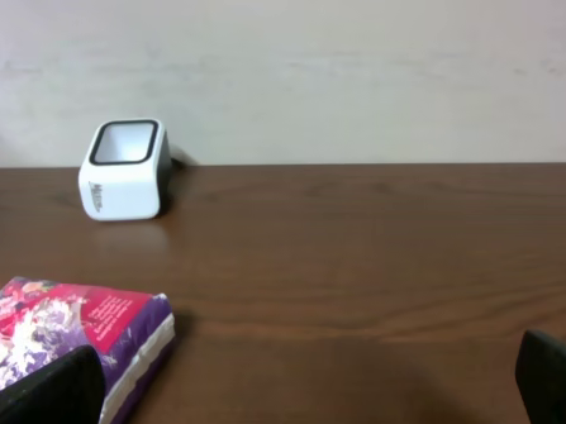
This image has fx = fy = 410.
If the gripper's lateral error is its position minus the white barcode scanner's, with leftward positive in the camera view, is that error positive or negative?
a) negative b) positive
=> a
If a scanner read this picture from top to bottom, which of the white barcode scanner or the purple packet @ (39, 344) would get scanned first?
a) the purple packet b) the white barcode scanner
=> b
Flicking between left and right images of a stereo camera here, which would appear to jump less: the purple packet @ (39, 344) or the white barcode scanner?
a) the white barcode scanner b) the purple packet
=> a
